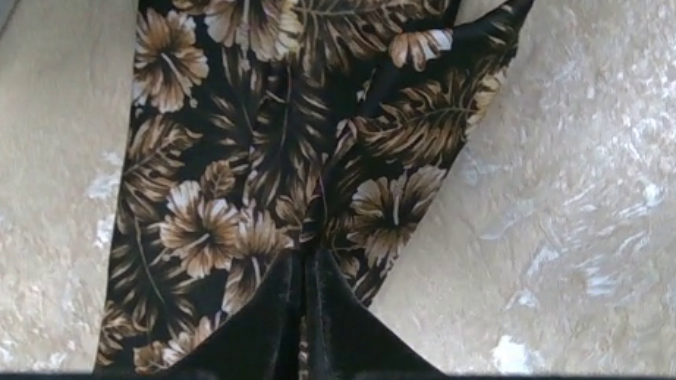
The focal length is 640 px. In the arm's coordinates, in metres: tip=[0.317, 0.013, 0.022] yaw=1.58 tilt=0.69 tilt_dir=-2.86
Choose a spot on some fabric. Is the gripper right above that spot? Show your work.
Fabric: pixel (314, 85)
Where the gripper would land: (318, 243)
Error right in the image: about 0.000 m
Error up in the image: about 0.040 m
Image right, in the arm's axes = (cos(yaw), sin(yaw)) = (cos(1.58), sin(1.58)) = (-0.009, 1.000)
Image up, in the arm's axes = (-sin(yaw), cos(yaw)) = (-1.000, -0.009)
Move = error right * image right + error up * image up = 0.000 * (-0.009, 1.000) + 0.040 * (-1.000, -0.009) = (-0.040, 0.000) m
Target = tip + move = (0.317, 0.013) + (-0.040, 0.000) = (0.277, 0.013) m
Length of the move = sqrt((-0.040)^2 + 0.000^2) = 0.040 m
Lined up (within 0.02 m)? 0.040 >= 0.02, so no
